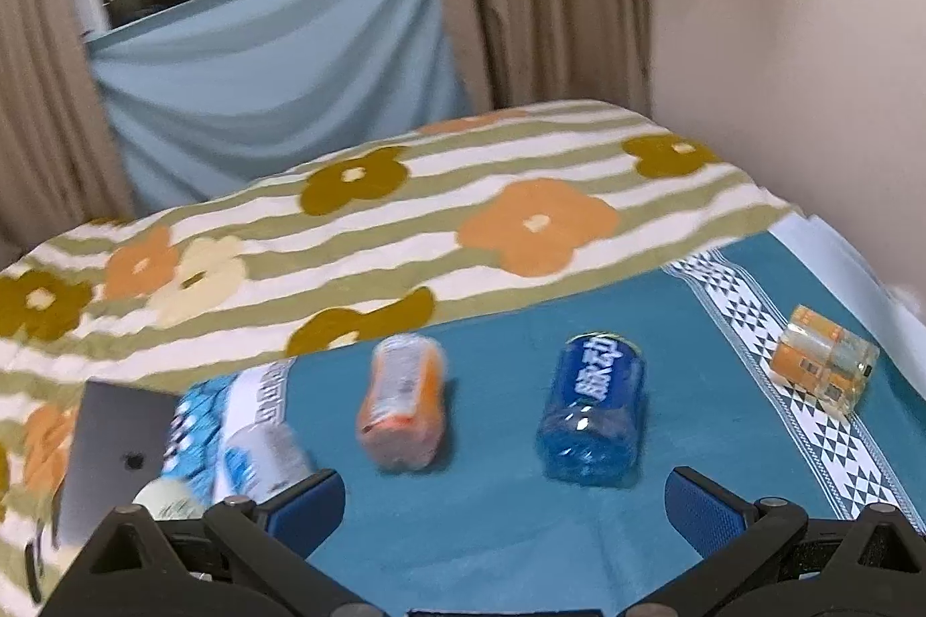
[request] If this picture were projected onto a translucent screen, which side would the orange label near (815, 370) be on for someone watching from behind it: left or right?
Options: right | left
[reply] left
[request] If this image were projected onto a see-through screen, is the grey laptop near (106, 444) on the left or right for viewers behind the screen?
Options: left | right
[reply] right
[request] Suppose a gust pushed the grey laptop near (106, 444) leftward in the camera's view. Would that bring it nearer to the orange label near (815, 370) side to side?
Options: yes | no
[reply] no
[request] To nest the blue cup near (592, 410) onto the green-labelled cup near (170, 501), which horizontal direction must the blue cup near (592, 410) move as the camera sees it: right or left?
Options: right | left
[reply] left
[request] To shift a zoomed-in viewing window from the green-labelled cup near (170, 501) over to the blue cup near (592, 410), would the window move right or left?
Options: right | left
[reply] right
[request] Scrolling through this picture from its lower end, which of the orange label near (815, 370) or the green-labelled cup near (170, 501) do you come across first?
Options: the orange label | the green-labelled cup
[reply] the green-labelled cup
